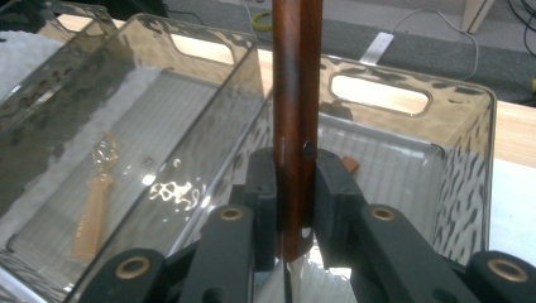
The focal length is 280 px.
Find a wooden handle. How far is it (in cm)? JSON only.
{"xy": [86, 240], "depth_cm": 24.0}
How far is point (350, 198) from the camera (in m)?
0.073
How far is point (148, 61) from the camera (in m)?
0.342
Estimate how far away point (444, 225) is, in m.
0.204
